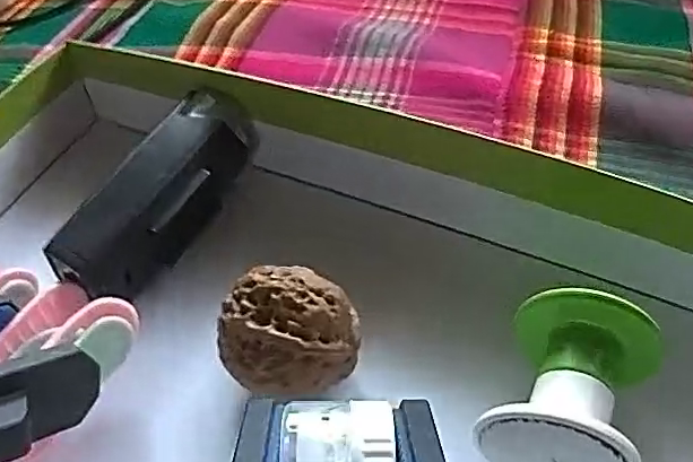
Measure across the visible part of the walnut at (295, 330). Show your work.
Actual span ≈ 3.0 cm
Opposite edges: (217, 330), (358, 330)
Span in the image = 358 - 217 = 141 px
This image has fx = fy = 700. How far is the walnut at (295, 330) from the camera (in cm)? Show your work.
Distance = focal length × actual span / span in the image = 700 × 3.0 / 141 = 14.9 cm
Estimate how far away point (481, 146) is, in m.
0.159
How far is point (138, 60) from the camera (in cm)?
20.3
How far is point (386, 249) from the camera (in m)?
0.181
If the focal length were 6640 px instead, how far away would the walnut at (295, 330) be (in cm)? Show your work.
Distance = focal length × actual span / span in the image = 6640 × 3.0 / 141 = 141.3 cm
